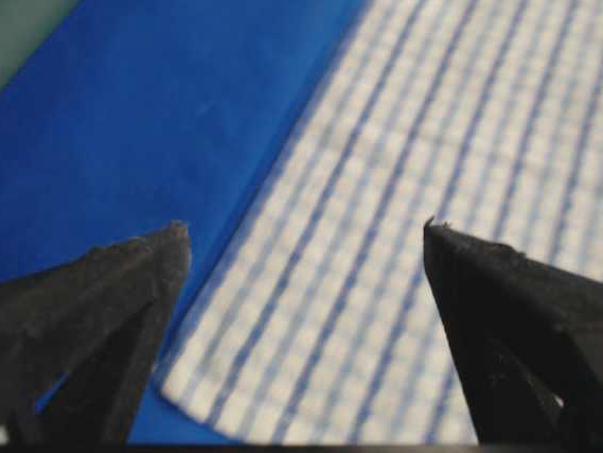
Along the camera's viewing axis, point (22, 361) is 9 cm out.
The direct distance between point (301, 9) and point (444, 366) works out to 22 cm.
In this image, the depth of point (120, 376) is roughly 13 cm.
Measured from the camera, the closer of point (393, 277) and point (301, 9) is point (393, 277).
Point (444, 366) is at a depth of 27 cm.
